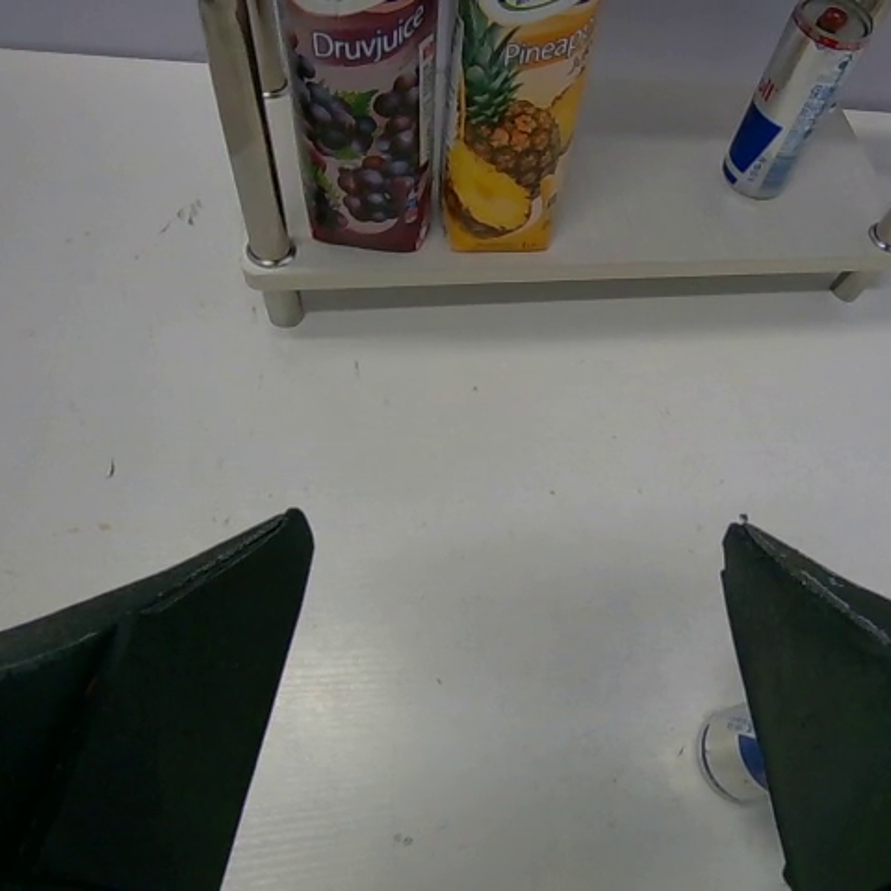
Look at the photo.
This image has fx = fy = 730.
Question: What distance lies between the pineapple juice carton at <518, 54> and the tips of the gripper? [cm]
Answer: 29.5 centimeters

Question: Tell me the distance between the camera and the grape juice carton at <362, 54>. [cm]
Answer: 34.1 centimeters

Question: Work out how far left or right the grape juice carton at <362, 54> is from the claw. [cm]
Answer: 8.3 centimeters left

